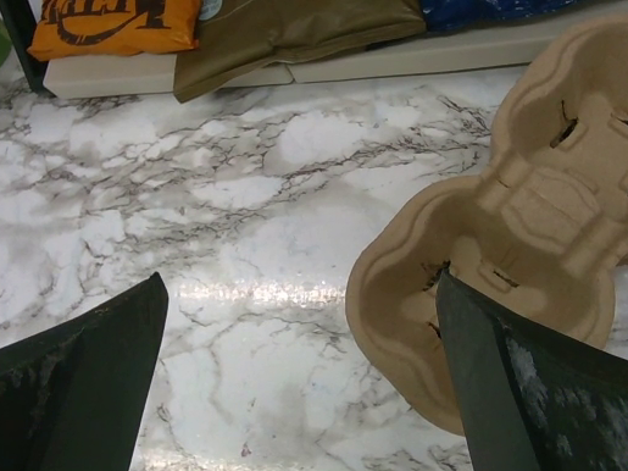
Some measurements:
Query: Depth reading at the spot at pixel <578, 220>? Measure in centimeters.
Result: About 20.9 centimetres.
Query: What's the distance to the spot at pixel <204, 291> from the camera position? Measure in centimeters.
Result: Roughly 36.0 centimetres from the viewpoint.
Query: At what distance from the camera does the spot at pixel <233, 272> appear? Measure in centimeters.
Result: It's about 35.6 centimetres away.
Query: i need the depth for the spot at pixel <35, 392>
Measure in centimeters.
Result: Roughly 8.2 centimetres.
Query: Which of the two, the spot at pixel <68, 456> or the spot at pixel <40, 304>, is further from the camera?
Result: The spot at pixel <40, 304> is the farther one.
